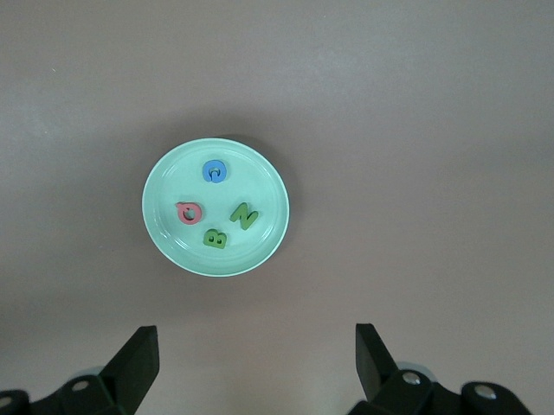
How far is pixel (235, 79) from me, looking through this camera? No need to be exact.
43 centimetres
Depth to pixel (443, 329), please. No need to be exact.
55 centimetres
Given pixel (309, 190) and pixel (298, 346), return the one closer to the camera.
Pixel (309, 190)
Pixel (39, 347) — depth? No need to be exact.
55 centimetres
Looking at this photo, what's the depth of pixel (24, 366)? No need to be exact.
56 centimetres
